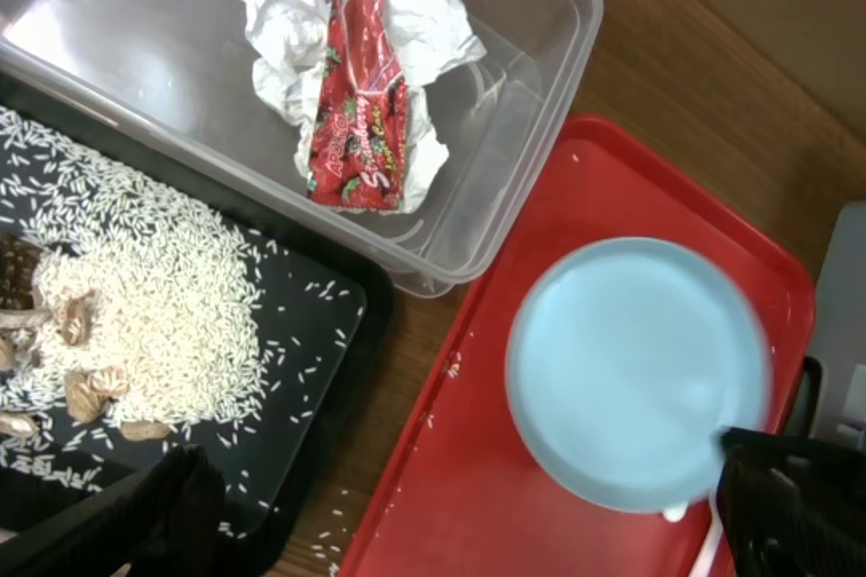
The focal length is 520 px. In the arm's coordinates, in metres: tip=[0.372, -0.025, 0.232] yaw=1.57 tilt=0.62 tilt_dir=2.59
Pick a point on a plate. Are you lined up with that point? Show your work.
Plate: at (639, 359)
Going straight down, the gripper lands at: (332, 366)
Offset right in the image ~ 0.213 m
Offset up in the image ~ 0.002 m
Image right, in the arm's axes = (cos(yaw), sin(yaw)) = (cos(1.57), sin(1.57)) = (0.001, 1.000)
Image up, in the arm's axes = (-sin(yaw), cos(yaw)) = (-1.000, 0.001)
Move = offset right * image right + offset up * image up = 0.213 * (0.001, 1.000) + 0.002 * (-1.000, 0.001) = (-0.002, 0.213) m
Goal = tip + move = (0.372, -0.025) + (-0.002, 0.213) = (0.370, 0.188) m
Distance to move = sqrt((-0.002)**2 + 0.213**2) = 0.213 m
Lined up (within 0.02 m)? 0.213 >= 0.02, so no
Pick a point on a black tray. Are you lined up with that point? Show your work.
Black tray: at (5, 499)
Going straight down, the gripper lands at: (332, 366)
Offset right in the image ~ -0.161 m
Offset up in the image ~ -0.064 m
Image right, in the arm's axes = (cos(yaw), sin(yaw)) = (cos(1.57), sin(1.57)) = (0.001, 1.000)
Image up, in the arm's axes = (-sin(yaw), cos(yaw)) = (-1.000, 0.001)
Move = offset right * image right + offset up * image up = -0.161 * (0.001, 1.000) + (-0.064) * (-1.000, 0.001) = (0.064, -0.161) m
Goal = tip + move = (0.372, -0.025) + (0.064, -0.161) = (0.436, -0.186) m
Distance to move = sqrt(0.064**2 + (-0.161)**2) = 0.173 m
Lined up (within 0.02 m)? 0.173 >= 0.02, so no
